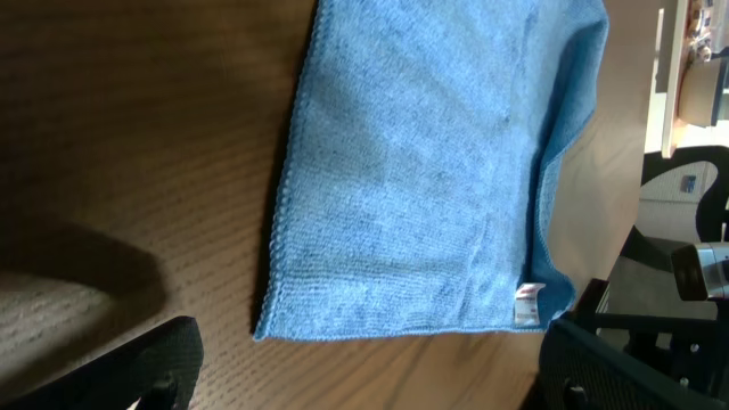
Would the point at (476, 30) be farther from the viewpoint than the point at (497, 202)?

No.

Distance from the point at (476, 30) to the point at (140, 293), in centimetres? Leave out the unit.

19.3

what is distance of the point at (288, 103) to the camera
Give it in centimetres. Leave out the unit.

12.3

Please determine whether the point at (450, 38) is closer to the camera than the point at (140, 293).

No.

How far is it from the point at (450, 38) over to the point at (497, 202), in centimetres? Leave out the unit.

11.1

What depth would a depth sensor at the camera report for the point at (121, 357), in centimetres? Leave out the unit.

7.0

